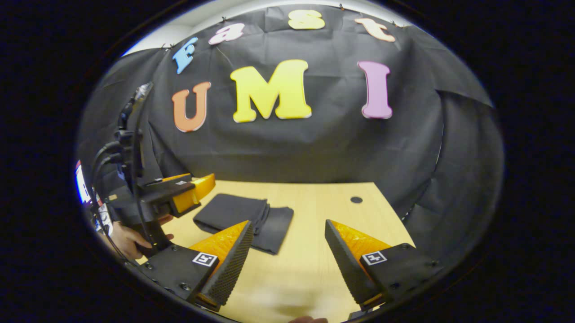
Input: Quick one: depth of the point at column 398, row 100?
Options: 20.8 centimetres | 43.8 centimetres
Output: 43.8 centimetres
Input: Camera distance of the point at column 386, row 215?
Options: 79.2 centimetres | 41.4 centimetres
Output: 41.4 centimetres
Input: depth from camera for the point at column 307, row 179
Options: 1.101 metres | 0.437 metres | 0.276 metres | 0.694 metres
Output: 0.694 metres
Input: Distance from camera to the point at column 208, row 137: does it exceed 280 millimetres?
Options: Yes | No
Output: Yes
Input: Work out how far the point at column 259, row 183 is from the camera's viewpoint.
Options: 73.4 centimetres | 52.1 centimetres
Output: 73.4 centimetres
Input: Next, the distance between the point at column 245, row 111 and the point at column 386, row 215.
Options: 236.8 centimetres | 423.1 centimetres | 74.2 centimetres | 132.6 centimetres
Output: 74.2 centimetres
